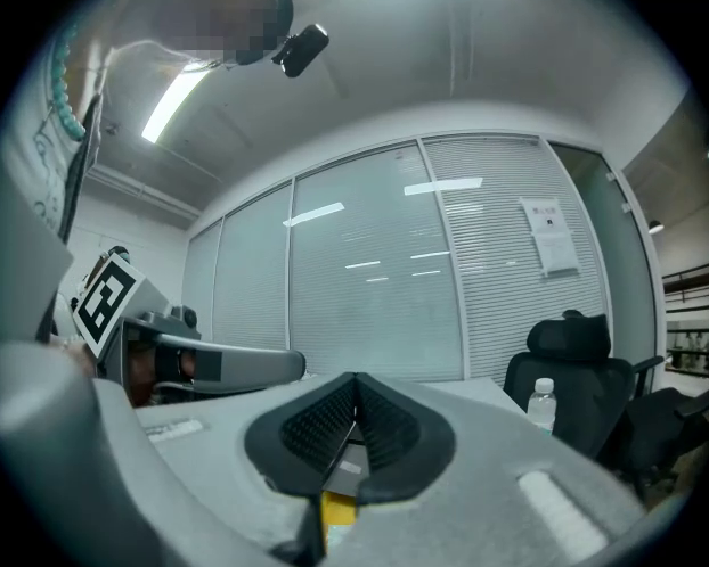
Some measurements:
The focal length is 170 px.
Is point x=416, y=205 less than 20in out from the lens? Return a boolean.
False
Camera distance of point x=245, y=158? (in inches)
Point x=245, y=158 has a depth from the camera of 76in.
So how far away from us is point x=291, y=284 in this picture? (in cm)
Seen from the camera, point x=291, y=284 lies at a depth of 125cm.
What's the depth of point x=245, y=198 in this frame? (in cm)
Looking through the camera, point x=245, y=198 is about 168cm away.
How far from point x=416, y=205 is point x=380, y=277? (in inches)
The distance from point x=380, y=277 to point x=416, y=205 is 21in.
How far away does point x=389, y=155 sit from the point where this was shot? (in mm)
Seen from the camera, point x=389, y=155 lies at a depth of 1181mm.
